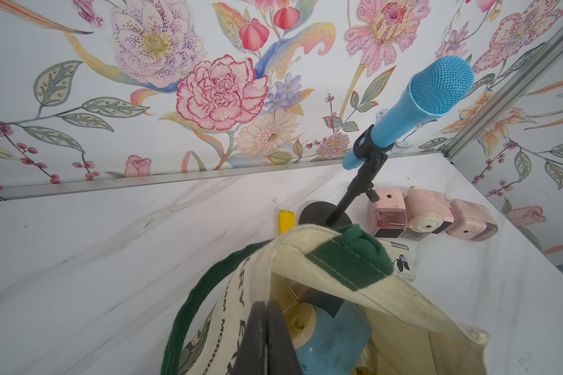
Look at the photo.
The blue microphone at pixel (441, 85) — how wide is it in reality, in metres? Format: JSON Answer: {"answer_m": 0.041}
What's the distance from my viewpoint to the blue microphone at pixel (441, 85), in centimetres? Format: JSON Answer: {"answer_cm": 20.5}
